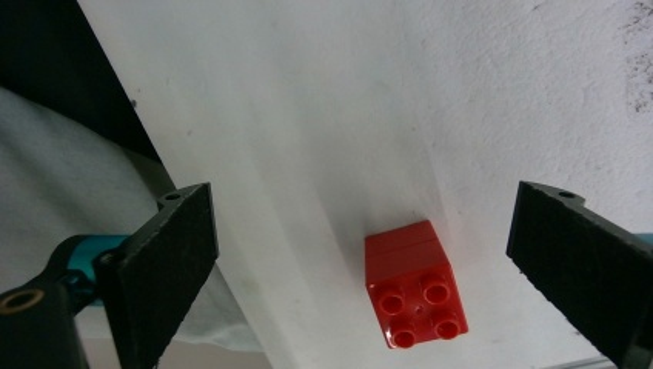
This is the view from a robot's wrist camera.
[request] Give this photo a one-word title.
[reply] Brick
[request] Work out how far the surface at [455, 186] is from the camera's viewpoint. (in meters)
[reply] Relative to the camera, the surface at [455, 186] sits at a depth of 0.15m.
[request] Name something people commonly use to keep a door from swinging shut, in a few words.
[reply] A doorstop
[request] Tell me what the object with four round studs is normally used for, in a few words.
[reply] Building toy structures
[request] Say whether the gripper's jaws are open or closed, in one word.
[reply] Open
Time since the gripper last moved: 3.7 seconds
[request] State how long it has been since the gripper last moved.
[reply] 3.7 seconds
